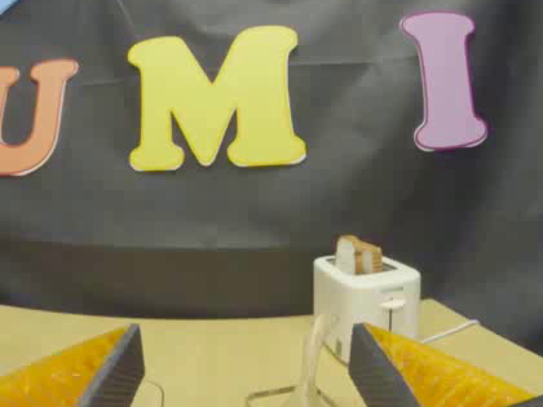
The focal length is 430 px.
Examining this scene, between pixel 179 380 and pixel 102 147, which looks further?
pixel 102 147

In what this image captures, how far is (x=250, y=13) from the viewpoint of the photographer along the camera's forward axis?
804mm

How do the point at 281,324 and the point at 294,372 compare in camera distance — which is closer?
the point at 294,372

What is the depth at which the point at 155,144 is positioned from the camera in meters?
0.830

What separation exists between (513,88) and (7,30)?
1214mm

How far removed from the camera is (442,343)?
2.183 feet

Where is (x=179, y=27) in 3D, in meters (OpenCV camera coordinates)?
(-0.193, -0.424, 0.821)

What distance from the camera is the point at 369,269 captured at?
2.196 ft

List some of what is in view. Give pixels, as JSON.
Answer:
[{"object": "wooden spoon", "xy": [307, 383]}]

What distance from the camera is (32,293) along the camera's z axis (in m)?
0.867

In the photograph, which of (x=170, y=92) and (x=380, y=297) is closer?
(x=380, y=297)

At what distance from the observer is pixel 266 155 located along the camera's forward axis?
0.809 meters

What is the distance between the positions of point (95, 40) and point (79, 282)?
0.620m

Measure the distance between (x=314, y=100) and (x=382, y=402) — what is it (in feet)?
2.453

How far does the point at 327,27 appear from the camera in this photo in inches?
30.95

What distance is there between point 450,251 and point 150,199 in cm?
62.2

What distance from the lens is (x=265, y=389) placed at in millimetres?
558

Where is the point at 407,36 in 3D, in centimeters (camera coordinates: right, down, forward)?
(28.0, -37.5, 76.6)
